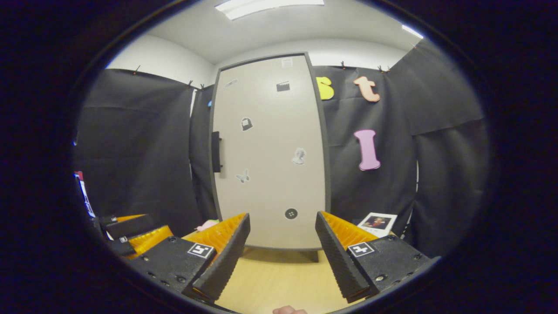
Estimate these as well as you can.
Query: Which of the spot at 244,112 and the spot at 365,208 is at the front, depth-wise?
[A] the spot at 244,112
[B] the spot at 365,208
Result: [A] the spot at 244,112
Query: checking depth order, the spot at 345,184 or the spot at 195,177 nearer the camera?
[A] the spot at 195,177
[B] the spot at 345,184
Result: [B] the spot at 345,184
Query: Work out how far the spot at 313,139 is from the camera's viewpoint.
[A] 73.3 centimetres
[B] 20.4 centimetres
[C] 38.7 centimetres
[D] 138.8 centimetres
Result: [C] 38.7 centimetres
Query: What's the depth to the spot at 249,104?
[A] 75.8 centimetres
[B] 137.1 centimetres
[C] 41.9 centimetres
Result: [C] 41.9 centimetres
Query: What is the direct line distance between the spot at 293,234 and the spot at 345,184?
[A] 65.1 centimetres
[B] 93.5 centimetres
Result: [A] 65.1 centimetres
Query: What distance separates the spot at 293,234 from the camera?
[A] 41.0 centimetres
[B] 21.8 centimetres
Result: [A] 41.0 centimetres
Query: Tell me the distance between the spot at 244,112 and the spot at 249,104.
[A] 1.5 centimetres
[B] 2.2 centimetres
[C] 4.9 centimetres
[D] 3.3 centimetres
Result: [D] 3.3 centimetres
